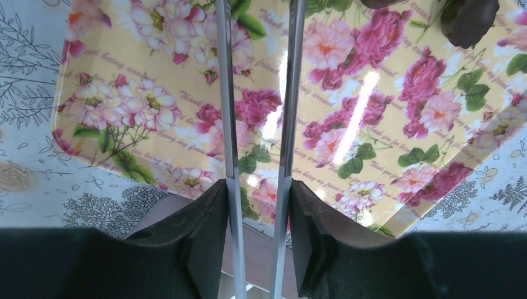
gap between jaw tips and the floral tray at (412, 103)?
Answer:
Around 130 mm, I'd say.
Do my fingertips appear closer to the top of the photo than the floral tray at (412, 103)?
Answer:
No.
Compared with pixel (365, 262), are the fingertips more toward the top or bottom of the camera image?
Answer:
The fingertips are closer to the top edge than pixel (365, 262).
